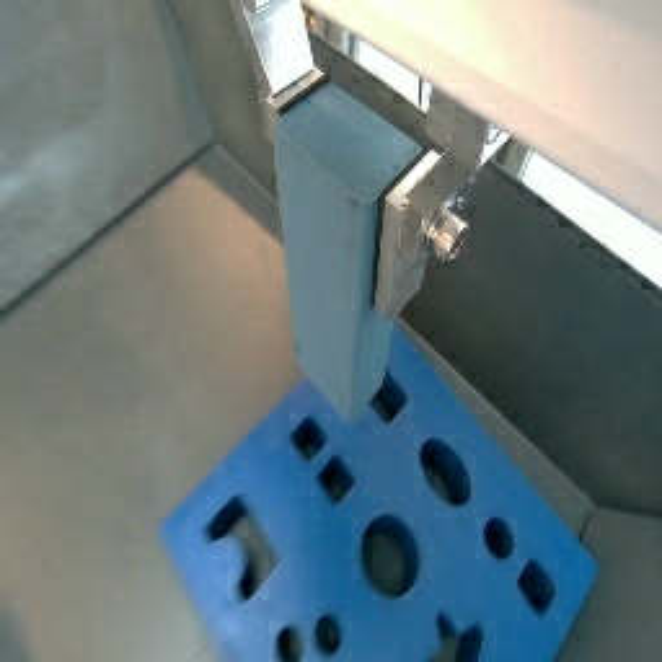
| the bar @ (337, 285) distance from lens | 5.3 inches |
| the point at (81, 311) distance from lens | 16.6 inches |
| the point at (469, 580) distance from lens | 11.2 inches |
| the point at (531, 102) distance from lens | 2.9 inches |
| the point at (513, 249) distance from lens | 12.8 inches |
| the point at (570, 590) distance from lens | 11.1 inches |
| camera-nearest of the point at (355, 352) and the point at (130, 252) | the point at (355, 352) |
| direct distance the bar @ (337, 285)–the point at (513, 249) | 9.7 inches |
